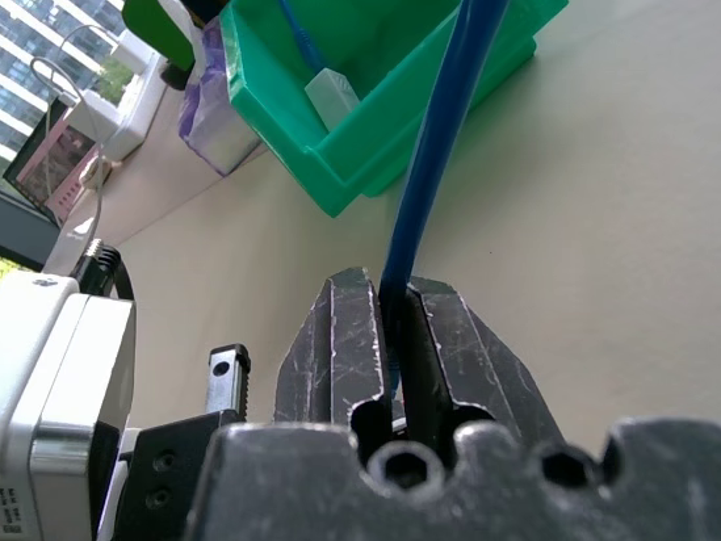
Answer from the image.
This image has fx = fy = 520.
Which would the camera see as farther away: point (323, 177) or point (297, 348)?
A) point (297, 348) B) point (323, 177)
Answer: B
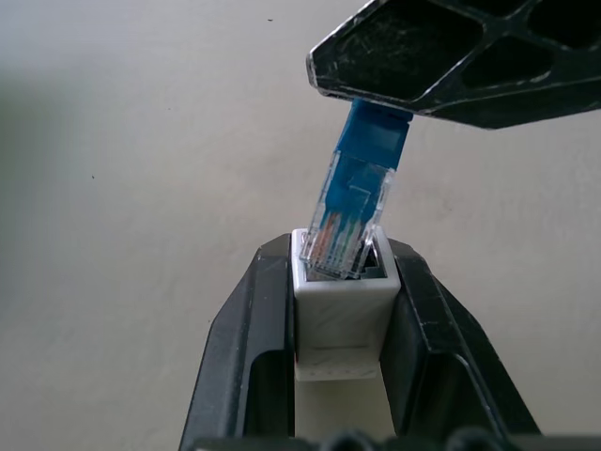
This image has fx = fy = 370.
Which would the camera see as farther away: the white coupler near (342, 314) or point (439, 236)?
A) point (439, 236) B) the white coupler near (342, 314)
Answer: A
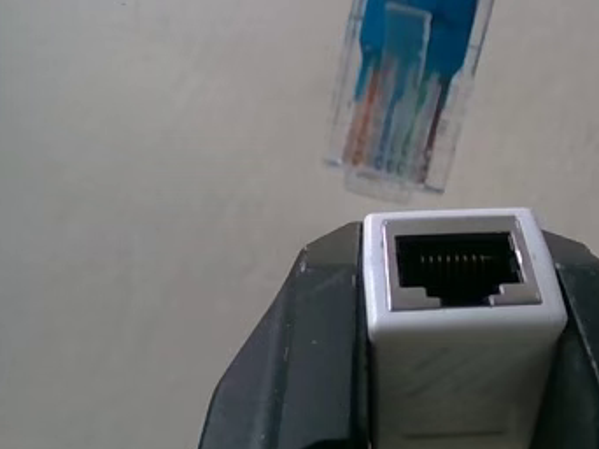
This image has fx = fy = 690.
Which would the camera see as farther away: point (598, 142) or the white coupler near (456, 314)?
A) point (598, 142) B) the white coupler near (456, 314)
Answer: A
